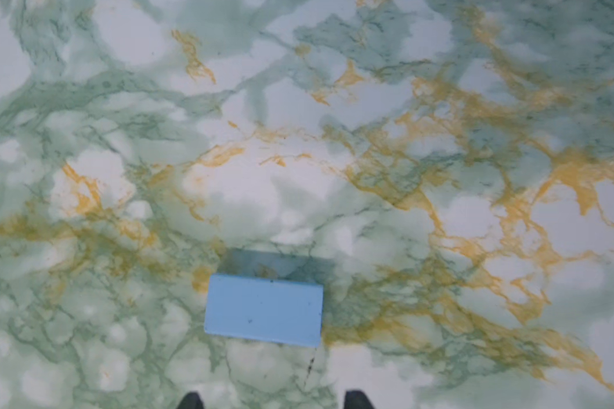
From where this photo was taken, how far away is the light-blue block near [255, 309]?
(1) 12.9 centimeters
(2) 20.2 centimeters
2
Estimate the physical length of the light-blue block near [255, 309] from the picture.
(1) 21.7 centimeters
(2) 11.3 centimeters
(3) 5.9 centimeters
3
